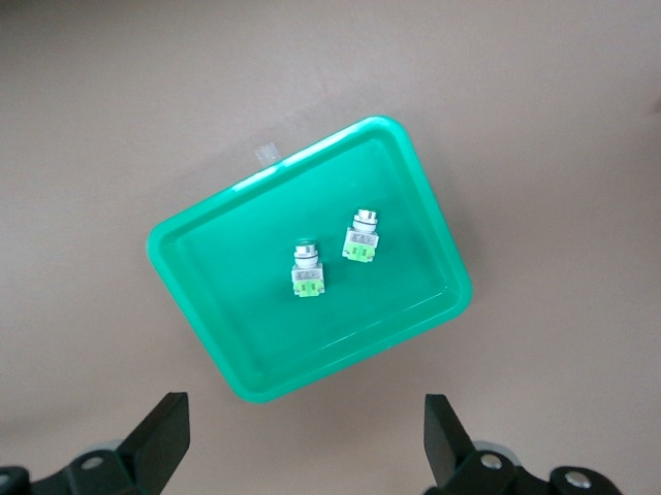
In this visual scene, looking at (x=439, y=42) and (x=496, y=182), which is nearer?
(x=439, y=42)

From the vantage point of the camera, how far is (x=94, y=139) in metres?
0.466

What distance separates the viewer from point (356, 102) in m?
0.462

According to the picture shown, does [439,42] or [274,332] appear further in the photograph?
[274,332]

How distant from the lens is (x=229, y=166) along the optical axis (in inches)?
18.76

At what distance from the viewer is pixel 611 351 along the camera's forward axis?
0.545m

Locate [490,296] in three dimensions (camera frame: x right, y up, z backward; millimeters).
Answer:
(205, -58, -522)

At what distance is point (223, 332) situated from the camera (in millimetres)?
518

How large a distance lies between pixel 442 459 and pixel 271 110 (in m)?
0.422

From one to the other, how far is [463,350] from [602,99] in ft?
1.151

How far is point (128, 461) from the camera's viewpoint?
11.1 cm

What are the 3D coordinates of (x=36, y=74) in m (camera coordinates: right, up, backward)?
(-0.335, 0.200, -0.448)

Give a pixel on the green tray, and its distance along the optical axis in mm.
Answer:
[228, 308], 519 mm

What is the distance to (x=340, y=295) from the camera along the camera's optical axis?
0.518 metres

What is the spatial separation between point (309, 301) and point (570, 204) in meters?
0.350

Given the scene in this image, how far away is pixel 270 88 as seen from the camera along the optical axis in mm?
456

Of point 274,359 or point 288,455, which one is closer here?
point 274,359

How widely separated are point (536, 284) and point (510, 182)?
0.460 ft
